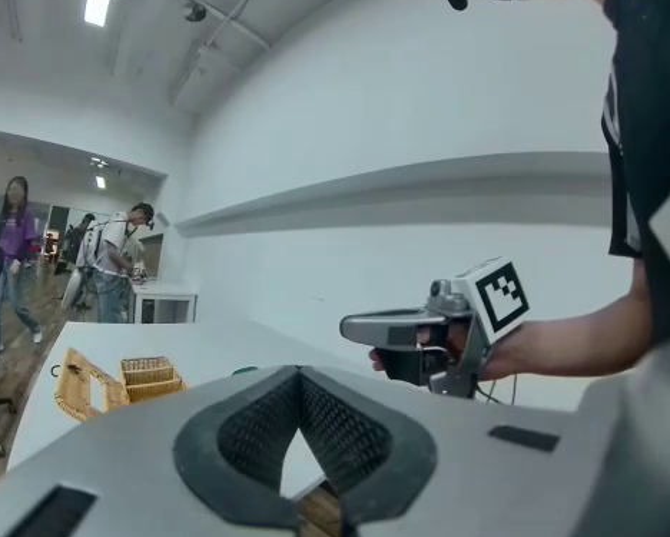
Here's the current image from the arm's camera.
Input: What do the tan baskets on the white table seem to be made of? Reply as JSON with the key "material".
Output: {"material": "wicker"}
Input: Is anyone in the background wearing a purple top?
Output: Yes, a person on the left is wearing a purple top.
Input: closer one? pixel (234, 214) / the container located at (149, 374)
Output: container located at (149, 374)
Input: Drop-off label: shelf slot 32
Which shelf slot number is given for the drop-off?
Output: Slot 32
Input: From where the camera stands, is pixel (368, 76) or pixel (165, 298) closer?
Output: pixel (368, 76)
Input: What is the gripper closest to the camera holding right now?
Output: Nothing, it's empty.
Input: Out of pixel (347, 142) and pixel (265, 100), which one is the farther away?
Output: pixel (265, 100)
